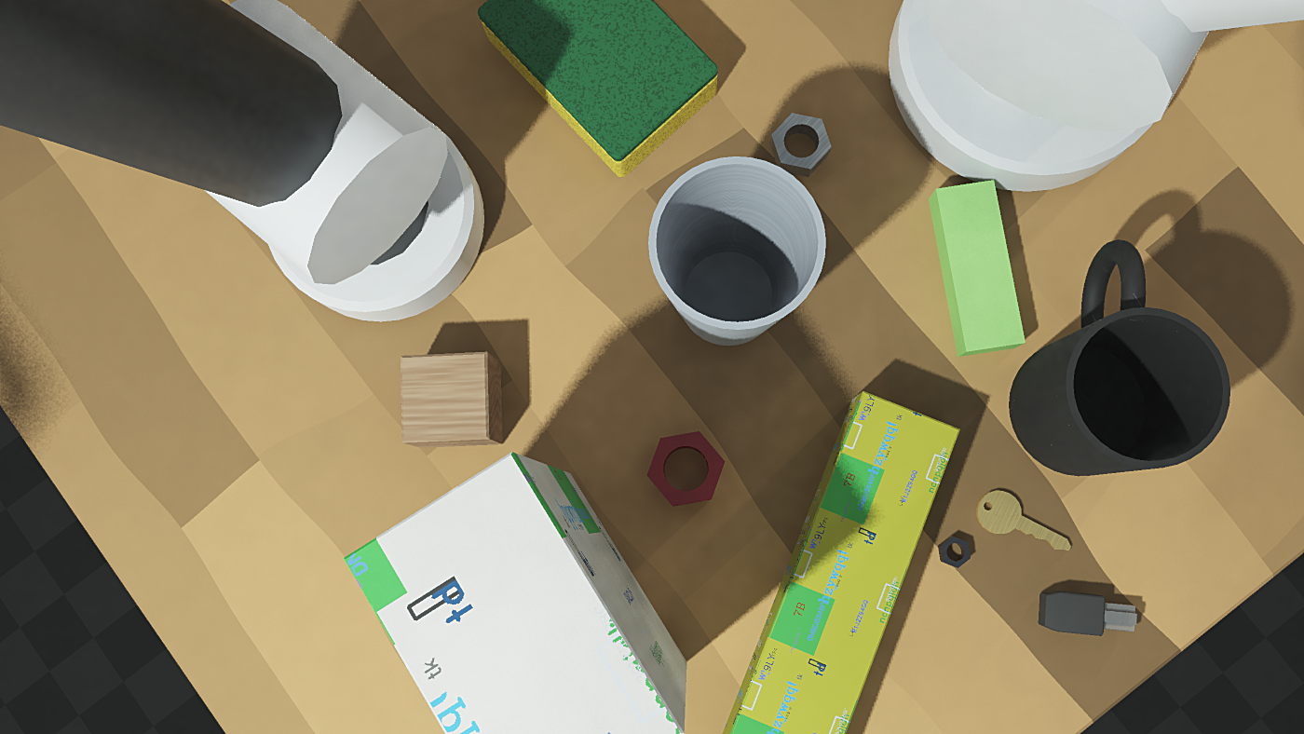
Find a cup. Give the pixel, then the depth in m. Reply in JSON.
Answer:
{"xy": [736, 247], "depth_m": 0.560}

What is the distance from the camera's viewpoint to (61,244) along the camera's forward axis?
0.584 metres

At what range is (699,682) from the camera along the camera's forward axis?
54.5cm

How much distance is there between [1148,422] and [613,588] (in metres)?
0.278

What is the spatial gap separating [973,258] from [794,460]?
0.418 ft

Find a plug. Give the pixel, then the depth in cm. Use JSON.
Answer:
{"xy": [1083, 613], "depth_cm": 53.1}

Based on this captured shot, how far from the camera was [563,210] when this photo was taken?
0.577 m

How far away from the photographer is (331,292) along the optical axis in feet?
1.771

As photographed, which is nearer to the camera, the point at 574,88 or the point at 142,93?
the point at 142,93

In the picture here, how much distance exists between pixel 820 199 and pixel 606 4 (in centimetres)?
14.0

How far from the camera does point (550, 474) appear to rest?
0.460m

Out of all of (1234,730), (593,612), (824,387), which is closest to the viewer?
(593,612)

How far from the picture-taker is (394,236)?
0.482 meters

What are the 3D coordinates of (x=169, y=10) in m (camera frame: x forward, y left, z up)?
(0.307, 0.127, 0.094)

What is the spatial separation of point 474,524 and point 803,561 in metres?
0.189

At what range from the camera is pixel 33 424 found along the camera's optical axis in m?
0.572

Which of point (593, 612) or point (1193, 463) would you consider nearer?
point (593, 612)

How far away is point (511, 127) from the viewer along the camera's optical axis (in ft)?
1.915

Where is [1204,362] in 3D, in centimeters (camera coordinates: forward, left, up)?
(48.1, -22.8, 0.2)
